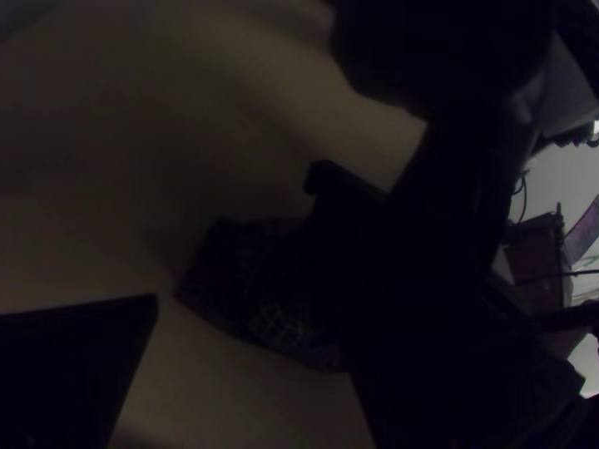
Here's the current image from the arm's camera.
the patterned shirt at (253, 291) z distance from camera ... 191 millimetres
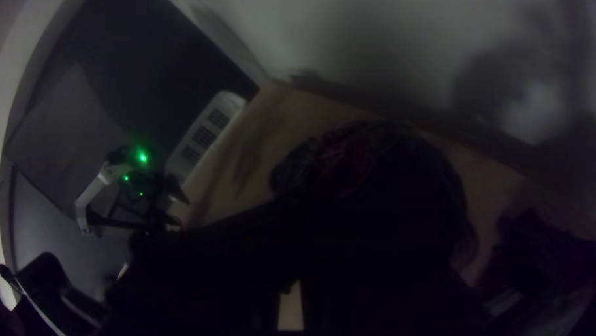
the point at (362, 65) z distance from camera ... 519 millimetres
